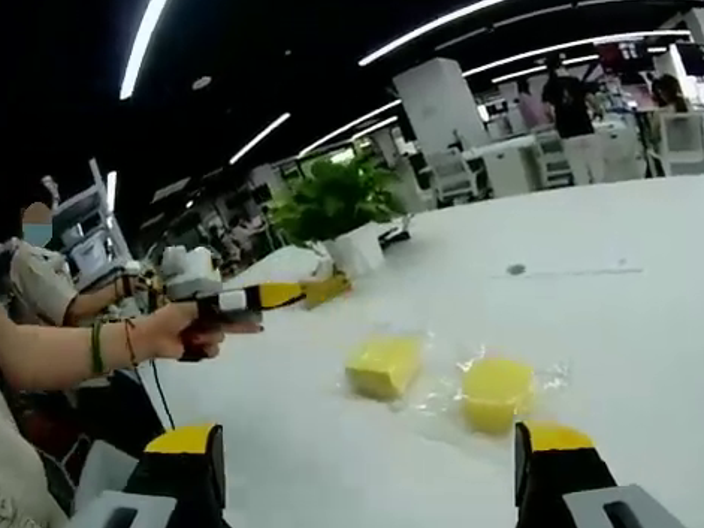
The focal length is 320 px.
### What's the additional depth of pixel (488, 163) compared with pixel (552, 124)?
About 1.9 feet

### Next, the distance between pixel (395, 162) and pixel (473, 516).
About 18.4 feet

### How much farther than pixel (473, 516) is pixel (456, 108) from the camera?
About 15.5 feet

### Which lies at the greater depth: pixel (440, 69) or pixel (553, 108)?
Pixel (440, 69)

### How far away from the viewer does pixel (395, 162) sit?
About 17.6 feet

